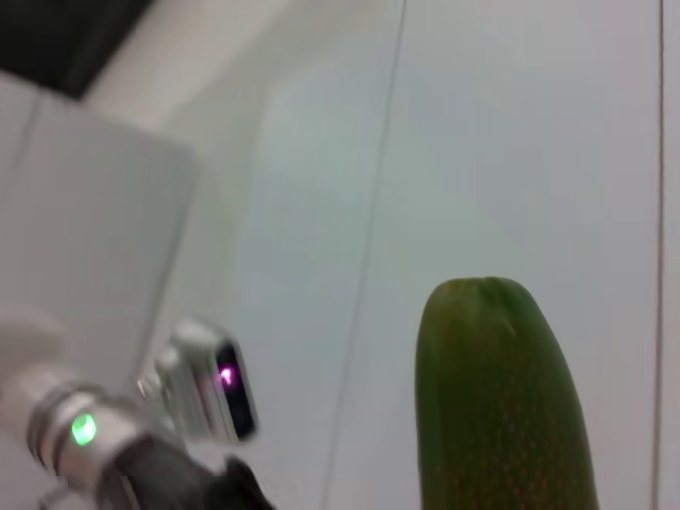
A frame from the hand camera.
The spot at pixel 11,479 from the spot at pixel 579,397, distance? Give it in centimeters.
Approximately 124.4 centimetres.
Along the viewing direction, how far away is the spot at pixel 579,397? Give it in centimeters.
Approximately 50.4 centimetres.
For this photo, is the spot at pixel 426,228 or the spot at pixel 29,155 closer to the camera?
The spot at pixel 426,228.
